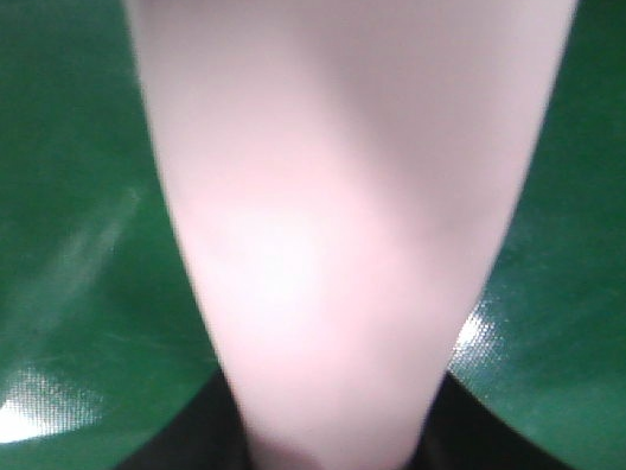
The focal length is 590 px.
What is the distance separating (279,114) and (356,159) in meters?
0.011

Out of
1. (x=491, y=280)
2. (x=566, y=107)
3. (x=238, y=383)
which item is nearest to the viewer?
(x=238, y=383)

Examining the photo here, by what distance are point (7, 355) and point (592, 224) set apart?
0.529 feet

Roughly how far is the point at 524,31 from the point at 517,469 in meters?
0.068

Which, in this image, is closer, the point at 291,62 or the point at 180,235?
the point at 291,62

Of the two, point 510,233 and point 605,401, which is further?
point 605,401

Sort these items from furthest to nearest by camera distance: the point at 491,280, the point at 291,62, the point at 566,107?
the point at 491,280
the point at 566,107
the point at 291,62

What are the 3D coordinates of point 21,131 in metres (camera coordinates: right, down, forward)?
(-0.063, -0.023, 0.128)

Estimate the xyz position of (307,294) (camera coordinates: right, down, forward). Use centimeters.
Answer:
(-0.1, 0.8, 7.6)

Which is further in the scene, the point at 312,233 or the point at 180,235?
the point at 180,235

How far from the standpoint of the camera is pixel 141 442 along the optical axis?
0.187 meters

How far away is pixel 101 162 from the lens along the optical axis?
133mm

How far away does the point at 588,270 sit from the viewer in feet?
0.487

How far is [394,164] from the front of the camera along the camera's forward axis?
0.068 meters

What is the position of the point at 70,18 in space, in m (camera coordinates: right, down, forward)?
(-0.047, -0.042, 0.115)

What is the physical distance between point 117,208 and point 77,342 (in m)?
0.048

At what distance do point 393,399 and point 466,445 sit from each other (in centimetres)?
2.0

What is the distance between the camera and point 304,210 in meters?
0.071

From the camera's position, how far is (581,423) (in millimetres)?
178

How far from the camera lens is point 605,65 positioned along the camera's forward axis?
0.404 feet

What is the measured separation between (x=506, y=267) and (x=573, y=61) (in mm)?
54

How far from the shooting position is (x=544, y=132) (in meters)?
0.133

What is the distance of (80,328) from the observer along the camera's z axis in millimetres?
161
